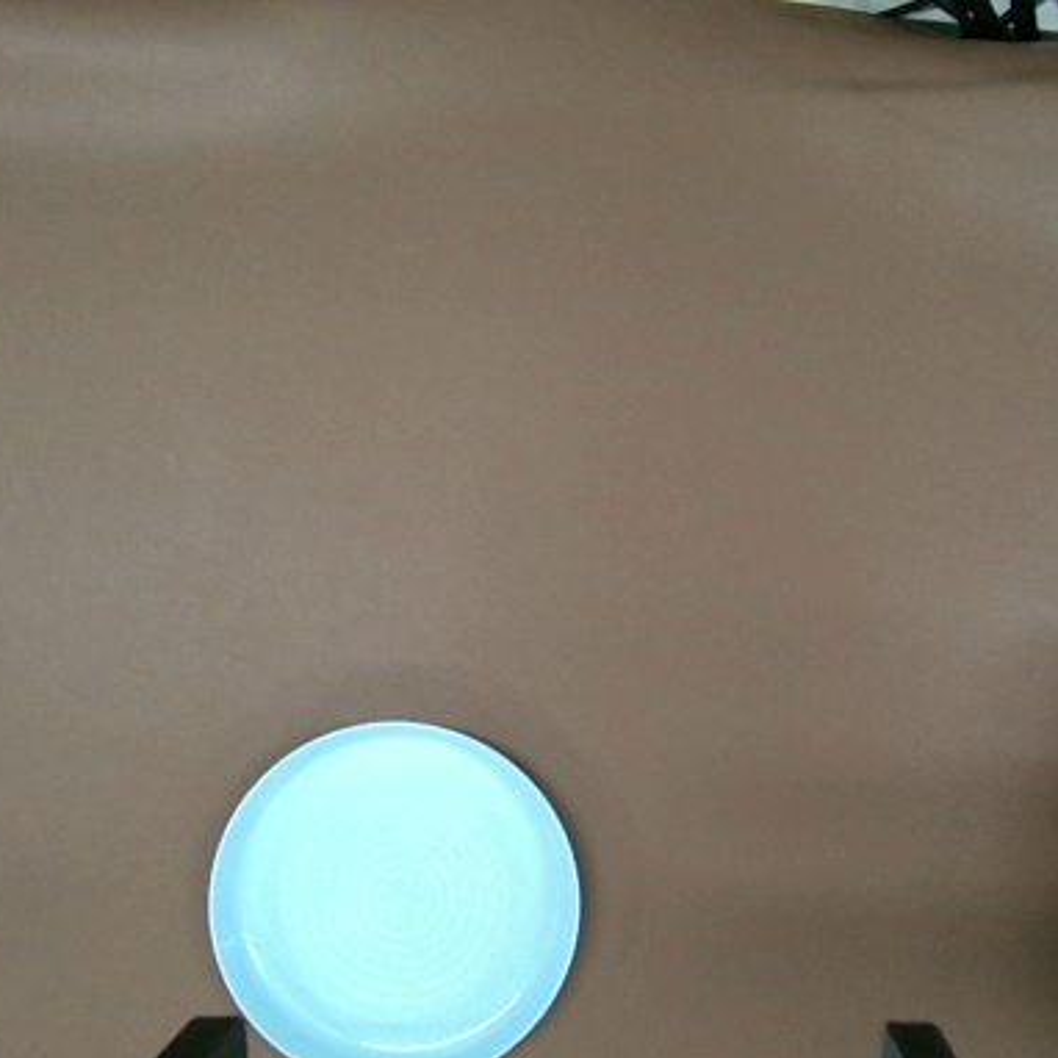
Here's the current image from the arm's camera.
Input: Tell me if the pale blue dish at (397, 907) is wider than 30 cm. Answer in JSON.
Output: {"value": false}
